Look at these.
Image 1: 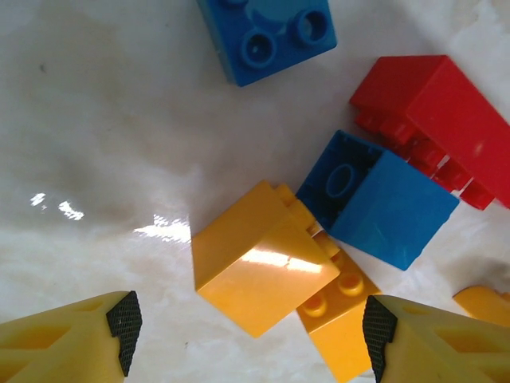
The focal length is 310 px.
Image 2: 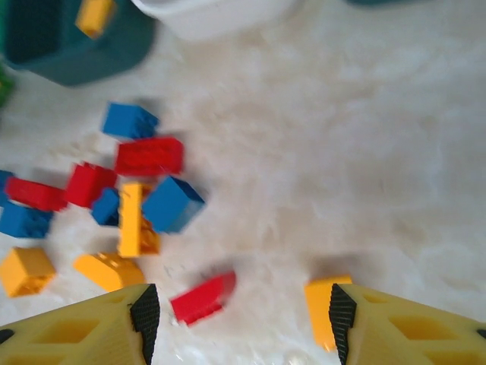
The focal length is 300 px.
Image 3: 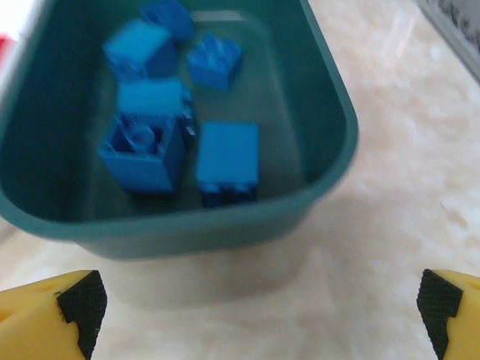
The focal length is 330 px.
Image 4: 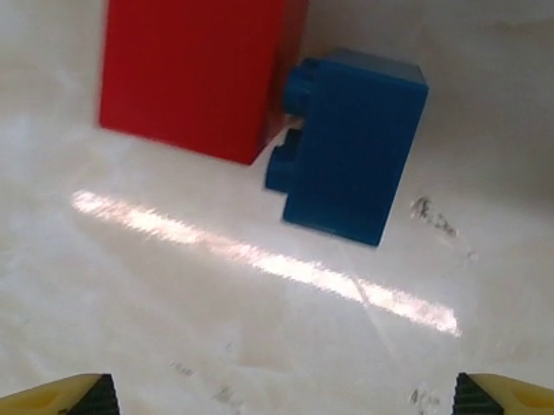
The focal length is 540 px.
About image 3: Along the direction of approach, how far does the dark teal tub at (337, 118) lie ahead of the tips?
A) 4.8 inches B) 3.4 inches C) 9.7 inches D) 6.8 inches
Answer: B
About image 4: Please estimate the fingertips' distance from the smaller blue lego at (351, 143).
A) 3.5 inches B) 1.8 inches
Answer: B
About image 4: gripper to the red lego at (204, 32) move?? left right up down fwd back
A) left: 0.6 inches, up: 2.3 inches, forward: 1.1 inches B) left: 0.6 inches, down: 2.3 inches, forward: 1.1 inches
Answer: A
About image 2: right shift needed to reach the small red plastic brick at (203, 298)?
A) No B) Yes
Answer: A
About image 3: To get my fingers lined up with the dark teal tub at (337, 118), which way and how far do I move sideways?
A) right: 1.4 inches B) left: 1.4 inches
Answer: A
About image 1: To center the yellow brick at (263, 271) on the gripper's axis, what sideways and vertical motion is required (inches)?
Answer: right: 0.1 inches, up: 0.2 inches
